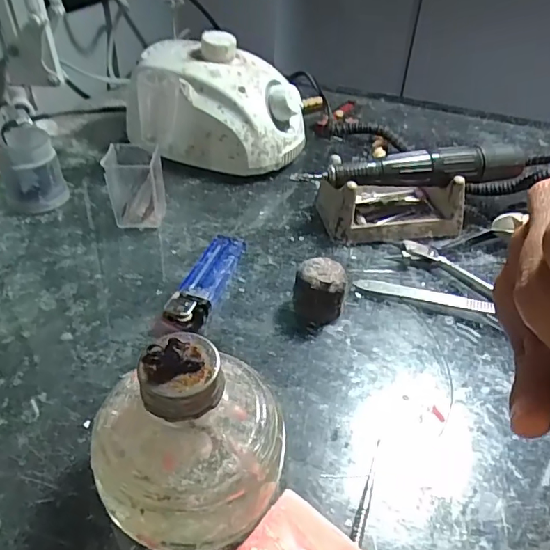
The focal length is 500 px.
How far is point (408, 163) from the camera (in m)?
0.351
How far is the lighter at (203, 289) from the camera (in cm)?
31.5
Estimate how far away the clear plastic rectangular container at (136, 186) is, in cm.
36.2
